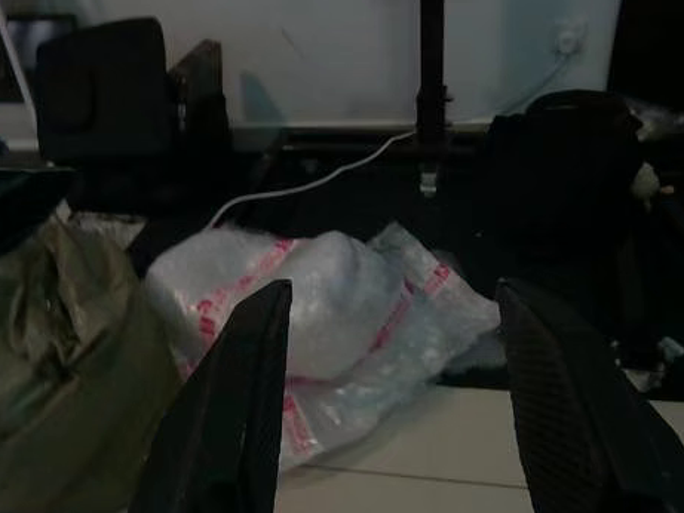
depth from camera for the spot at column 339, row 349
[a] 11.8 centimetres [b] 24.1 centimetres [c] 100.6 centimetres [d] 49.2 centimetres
[c] 100.6 centimetres

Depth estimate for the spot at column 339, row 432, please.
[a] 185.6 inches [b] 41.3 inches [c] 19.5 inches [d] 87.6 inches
[b] 41.3 inches

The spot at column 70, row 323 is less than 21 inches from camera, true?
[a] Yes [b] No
[b] No

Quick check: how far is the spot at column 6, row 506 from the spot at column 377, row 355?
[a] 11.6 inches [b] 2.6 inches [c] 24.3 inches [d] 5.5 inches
[c] 24.3 inches

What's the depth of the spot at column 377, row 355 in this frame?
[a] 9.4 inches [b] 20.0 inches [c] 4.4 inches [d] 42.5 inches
[d] 42.5 inches

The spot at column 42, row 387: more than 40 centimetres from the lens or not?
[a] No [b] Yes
[b] Yes

